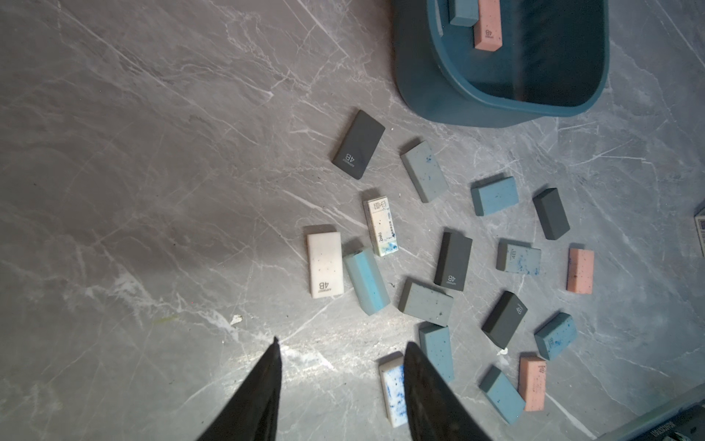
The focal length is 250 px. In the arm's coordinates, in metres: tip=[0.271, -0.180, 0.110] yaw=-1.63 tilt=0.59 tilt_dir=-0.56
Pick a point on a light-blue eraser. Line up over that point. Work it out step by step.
Light-blue eraser: pixel (366, 284)
Going straight down, the gripper lands at: (305, 293)
Error right in the image ≈ 0.044 m
Error up in the image ≈ 0.006 m
Image right, in the arm's axes = (cos(yaw), sin(yaw)) = (cos(-1.63), sin(-1.63)) = (-0.059, -0.998)
Image up, in the arm's axes = (-sin(yaw), cos(yaw)) = (0.998, -0.059)
Move = error right · image right + error up · image up = 0.044 · (-0.059, -0.998) + 0.006 · (0.998, -0.059) = (0.003, -0.044) m
Goal = tip + move = (0.271, -0.180) + (0.003, -0.044) = (0.274, -0.224) m
Length of the move = √(0.003² + (-0.044)²) = 0.044 m
Lined up to begin with (within 0.02 m)? 0.044 ≥ 0.02, so no
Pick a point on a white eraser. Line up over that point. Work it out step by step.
White eraser: pixel (324, 265)
Going straight down, the gripper lands at: (305, 293)
Error right in the image ≈ 0.013 m
Error up in the image ≈ 0.020 m
Image right, in the arm's axes = (cos(yaw), sin(yaw)) = (cos(-1.63), sin(-1.63)) = (-0.059, -0.998)
Image up, in the arm's axes = (-sin(yaw), cos(yaw)) = (0.998, -0.059)
Move = error right · image right + error up · image up = 0.013 · (-0.059, -0.998) + 0.020 · (0.998, -0.059) = (0.019, -0.014) m
Goal = tip + move = (0.271, -0.180) + (0.019, -0.014) = (0.290, -0.194) m
Length of the move = √(0.019² + (-0.014)²) = 0.024 m
Lined up to begin with (within 0.02 m)? 0.024 ≥ 0.02, so no
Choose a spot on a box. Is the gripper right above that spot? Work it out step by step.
Box: pixel (458, 103)
Going straight down, the gripper lands at: (305, 293)
Error right in the image ≈ 0.095 m
Error up in the image ≈ 0.125 m
Image right, in the arm's axes = (cos(yaw), sin(yaw)) = (cos(-1.63), sin(-1.63)) = (-0.059, -0.998)
Image up, in the arm's axes = (-sin(yaw), cos(yaw)) = (0.998, -0.059)
Move = error right · image right + error up · image up = 0.095 · (-0.059, -0.998) + 0.125 · (0.998, -0.059) = (0.119, -0.102) m
Goal = tip + move = (0.271, -0.180) + (0.119, -0.102) = (0.390, -0.282) m
Length of the move = √(0.119² + (-0.102)²) = 0.157 m
Lined up (within 0.02 m)? 0.157 ≥ 0.02, so no
